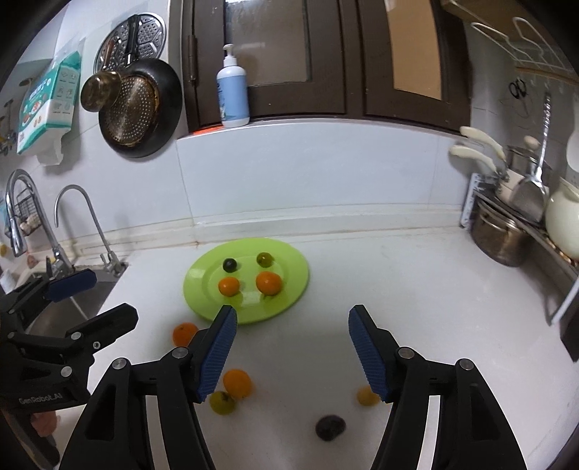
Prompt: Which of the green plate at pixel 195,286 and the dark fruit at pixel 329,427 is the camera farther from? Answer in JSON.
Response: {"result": "green plate"}

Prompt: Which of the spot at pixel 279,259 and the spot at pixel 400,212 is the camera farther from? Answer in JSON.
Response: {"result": "spot at pixel 400,212"}

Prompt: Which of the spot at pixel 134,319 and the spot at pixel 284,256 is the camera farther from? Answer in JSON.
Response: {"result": "spot at pixel 284,256"}

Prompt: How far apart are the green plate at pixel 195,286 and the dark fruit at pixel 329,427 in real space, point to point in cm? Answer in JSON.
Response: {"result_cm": 30.1}

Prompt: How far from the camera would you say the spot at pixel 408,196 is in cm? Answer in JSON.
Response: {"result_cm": 47.8}

